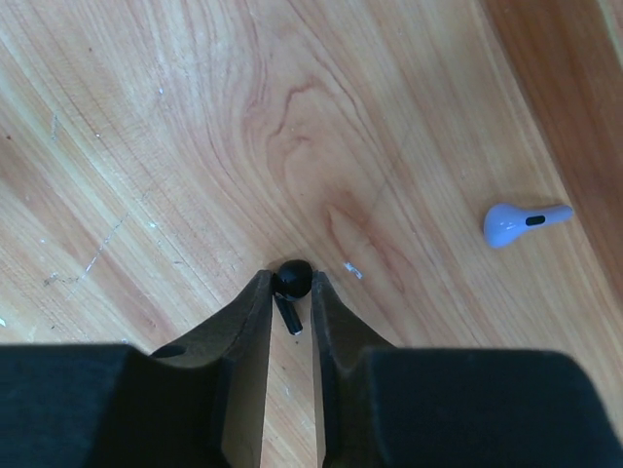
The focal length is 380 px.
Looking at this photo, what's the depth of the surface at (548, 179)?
~0.140 meters.
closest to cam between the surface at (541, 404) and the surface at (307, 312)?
The surface at (541, 404).
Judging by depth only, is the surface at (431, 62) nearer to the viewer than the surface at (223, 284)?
Yes.
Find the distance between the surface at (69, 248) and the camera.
~0.148 meters.
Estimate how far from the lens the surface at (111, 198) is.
~0.142 meters.
